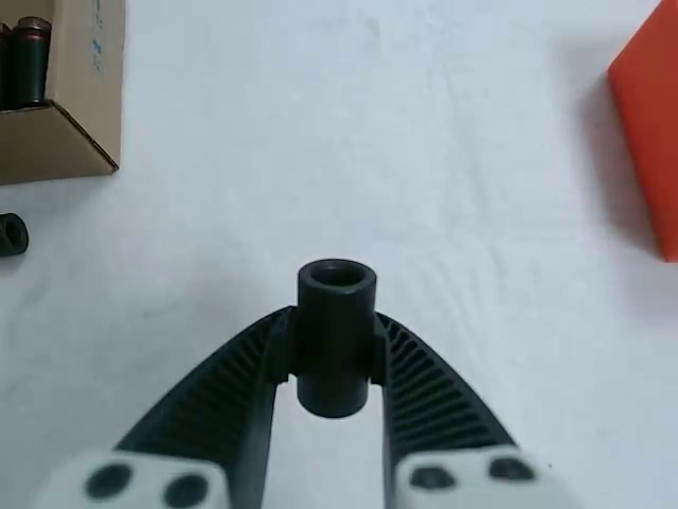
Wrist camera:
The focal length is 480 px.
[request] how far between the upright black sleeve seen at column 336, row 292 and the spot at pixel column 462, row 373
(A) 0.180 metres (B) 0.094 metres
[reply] B
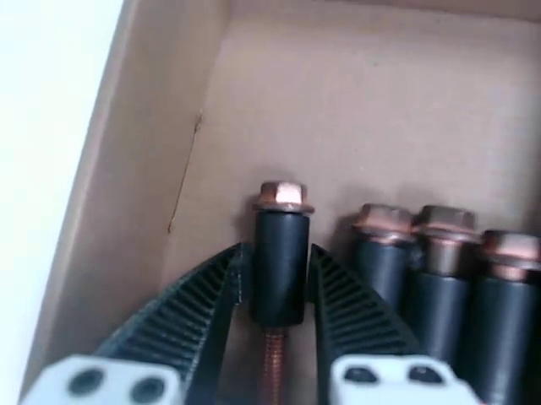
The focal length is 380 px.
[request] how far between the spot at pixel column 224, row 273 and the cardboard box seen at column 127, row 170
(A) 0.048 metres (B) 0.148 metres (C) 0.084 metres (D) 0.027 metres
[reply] A
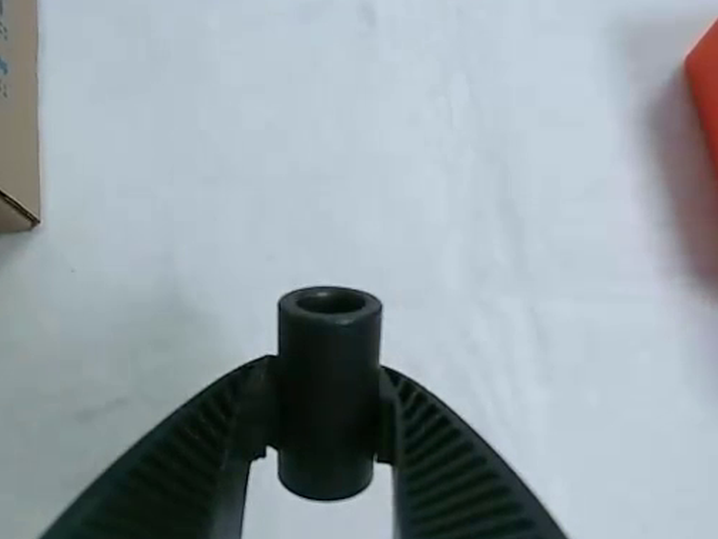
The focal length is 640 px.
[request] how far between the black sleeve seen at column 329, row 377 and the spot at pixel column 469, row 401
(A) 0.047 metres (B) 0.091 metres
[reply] B
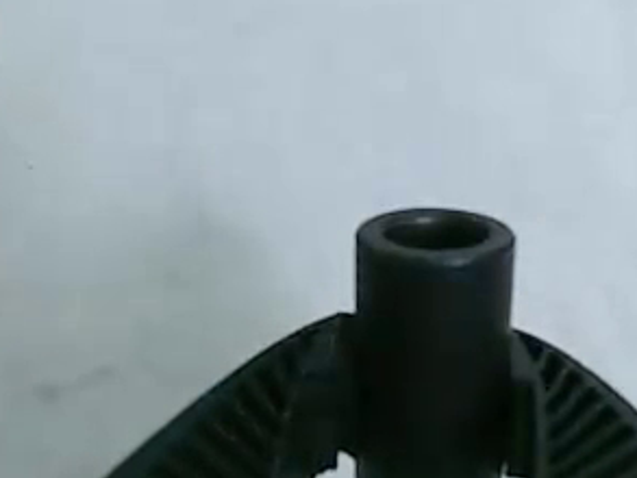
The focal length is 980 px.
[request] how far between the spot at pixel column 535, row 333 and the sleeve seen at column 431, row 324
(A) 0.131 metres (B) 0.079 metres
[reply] B
